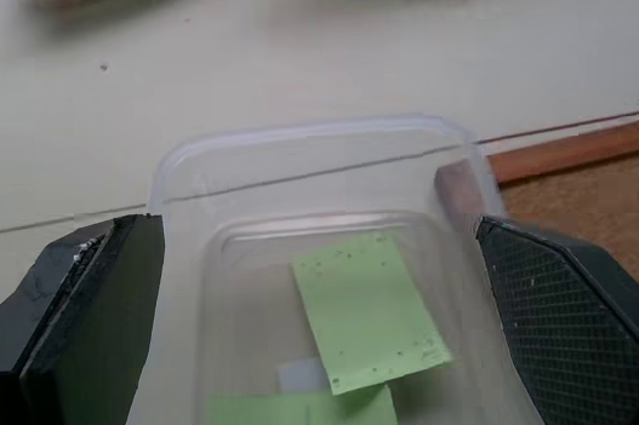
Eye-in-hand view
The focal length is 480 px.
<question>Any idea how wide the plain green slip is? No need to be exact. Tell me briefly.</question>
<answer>Just about 5cm.</answer>
